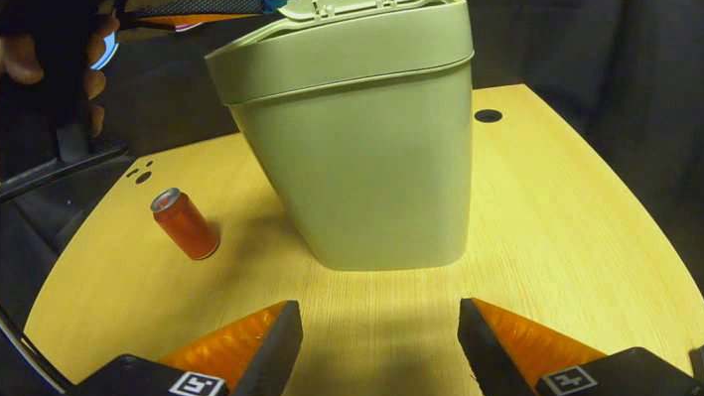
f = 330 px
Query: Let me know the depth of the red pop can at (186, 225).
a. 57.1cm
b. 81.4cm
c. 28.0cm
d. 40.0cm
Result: d
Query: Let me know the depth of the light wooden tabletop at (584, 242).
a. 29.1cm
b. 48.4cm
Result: a
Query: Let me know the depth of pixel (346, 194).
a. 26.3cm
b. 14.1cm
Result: a
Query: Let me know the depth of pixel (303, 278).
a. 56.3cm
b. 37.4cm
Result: b
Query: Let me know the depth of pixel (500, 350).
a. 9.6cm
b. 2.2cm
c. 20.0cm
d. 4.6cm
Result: a
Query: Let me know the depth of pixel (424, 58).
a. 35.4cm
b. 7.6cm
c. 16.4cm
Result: c
